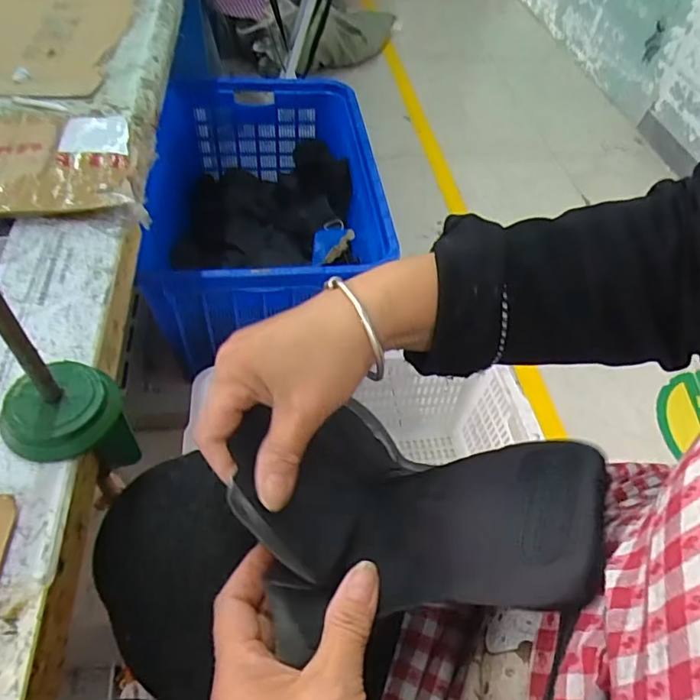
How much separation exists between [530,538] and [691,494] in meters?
0.096

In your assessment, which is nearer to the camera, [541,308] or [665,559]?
[665,559]

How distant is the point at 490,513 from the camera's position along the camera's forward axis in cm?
27.4

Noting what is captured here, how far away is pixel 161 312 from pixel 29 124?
0.569 m

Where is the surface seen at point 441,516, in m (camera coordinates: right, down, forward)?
(0.050, 0.090, 0.289)

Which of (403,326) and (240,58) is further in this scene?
(240,58)

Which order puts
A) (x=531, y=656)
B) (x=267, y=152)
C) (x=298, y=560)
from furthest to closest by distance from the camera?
(x=267, y=152), (x=298, y=560), (x=531, y=656)

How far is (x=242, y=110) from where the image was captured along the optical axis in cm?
143.7

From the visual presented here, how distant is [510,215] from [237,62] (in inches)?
47.83

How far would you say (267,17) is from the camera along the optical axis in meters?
1.976

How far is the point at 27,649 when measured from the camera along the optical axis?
23.8cm

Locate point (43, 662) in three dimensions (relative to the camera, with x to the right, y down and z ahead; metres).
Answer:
(-0.139, 0.142, 0.242)

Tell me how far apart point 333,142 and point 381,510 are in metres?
1.374

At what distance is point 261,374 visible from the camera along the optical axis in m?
0.277

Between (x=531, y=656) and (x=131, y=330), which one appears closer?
(x=531, y=656)

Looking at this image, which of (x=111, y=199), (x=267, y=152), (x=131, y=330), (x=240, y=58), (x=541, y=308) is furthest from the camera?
(x=240, y=58)

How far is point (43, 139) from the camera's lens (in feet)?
1.531

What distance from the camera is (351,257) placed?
1312 millimetres

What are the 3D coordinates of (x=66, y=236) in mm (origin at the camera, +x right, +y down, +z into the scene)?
(-216, -86, 406)

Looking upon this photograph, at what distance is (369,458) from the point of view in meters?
0.358

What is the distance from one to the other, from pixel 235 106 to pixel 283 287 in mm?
742

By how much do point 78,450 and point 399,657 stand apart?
0.221m

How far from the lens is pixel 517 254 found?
0.292 metres
